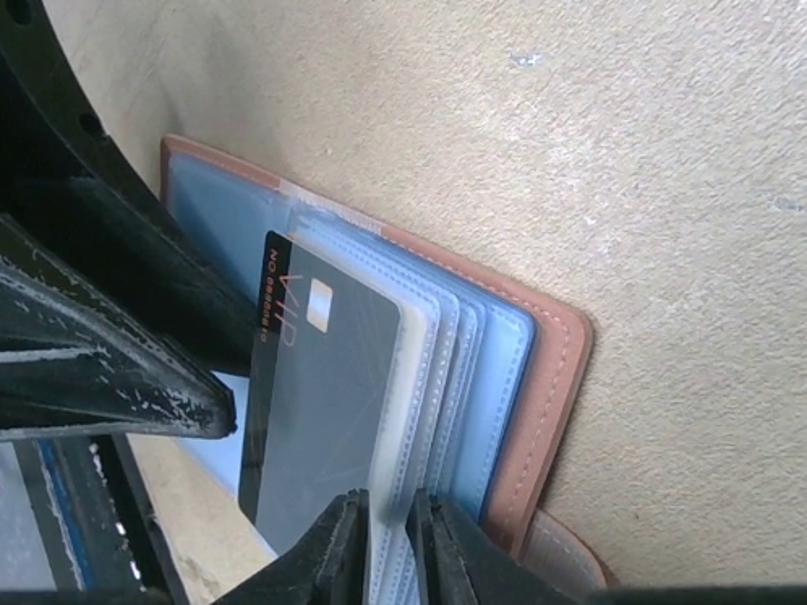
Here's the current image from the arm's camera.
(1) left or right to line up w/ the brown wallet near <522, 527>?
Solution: Easy: right.
